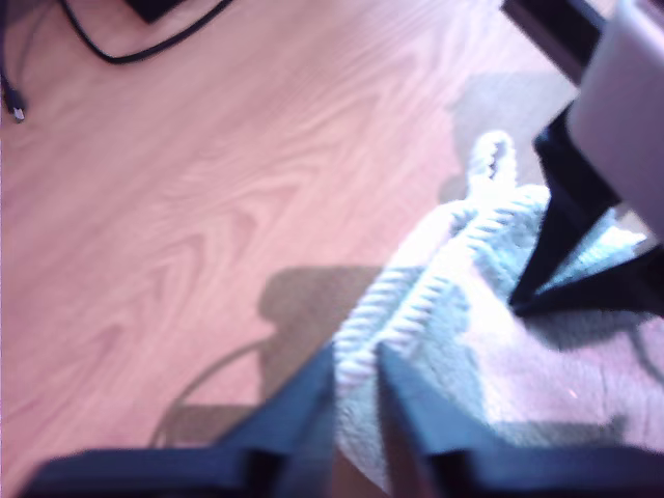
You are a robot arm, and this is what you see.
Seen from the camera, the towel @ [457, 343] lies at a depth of 7.6 inches.
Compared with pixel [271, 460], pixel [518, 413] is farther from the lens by 4.4 inches.
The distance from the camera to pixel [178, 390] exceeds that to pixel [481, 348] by 1.5 inches.
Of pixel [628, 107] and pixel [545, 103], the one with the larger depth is pixel [545, 103].
